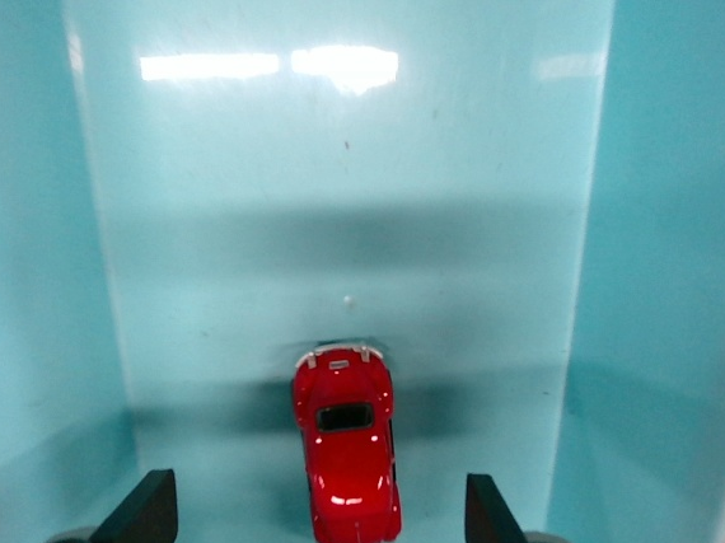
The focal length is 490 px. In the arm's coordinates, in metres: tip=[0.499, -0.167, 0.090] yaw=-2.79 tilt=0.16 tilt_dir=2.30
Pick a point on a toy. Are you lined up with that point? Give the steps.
Toy: pixel (349, 459)
Spot straight below the gripper: (324, 420)
Error right in the picture ≈ 0.010 m
Error up in the picture ≈ -0.016 m
Picture right, in the arm's axes = (cos(yaw), sin(yaw)) = (cos(-2.79), sin(-2.79)) = (-0.939, -0.344)
Picture up, in the arm's axes = (-sin(yaw), cos(yaw)) = (0.344, -0.939)
Move = error right × picture right + error up × picture up = 0.010 × (-0.939, -0.344) + (-0.016) × (0.344, -0.939) = (-0.015, 0.012) m
Target = tip + move = (0.499, -0.167) + (-0.015, 0.012) = (0.484, -0.155) m
Distance to move = √((-0.015)² + 0.012²) = 0.019 m
Lined up (within 0.02 m)? 0.019 < 0.02, so yes
